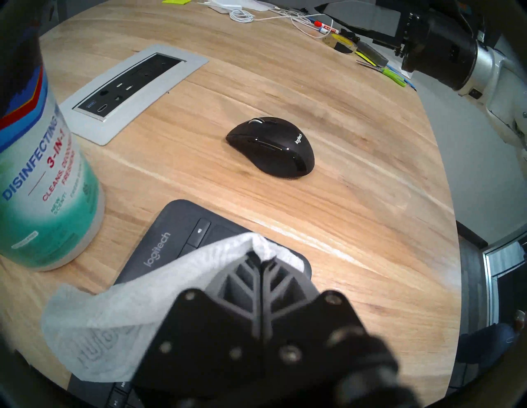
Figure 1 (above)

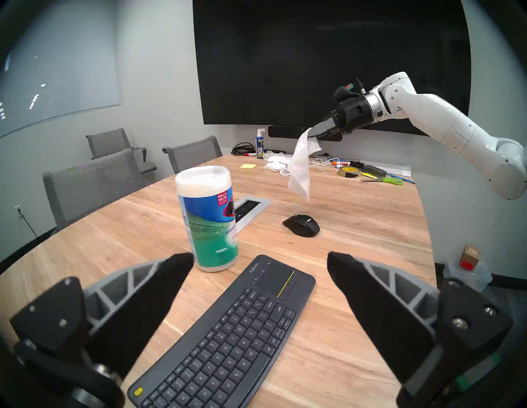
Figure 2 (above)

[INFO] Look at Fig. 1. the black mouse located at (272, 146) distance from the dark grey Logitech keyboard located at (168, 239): 0.132 m.
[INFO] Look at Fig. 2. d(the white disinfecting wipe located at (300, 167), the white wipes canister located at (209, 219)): 0.255 m.
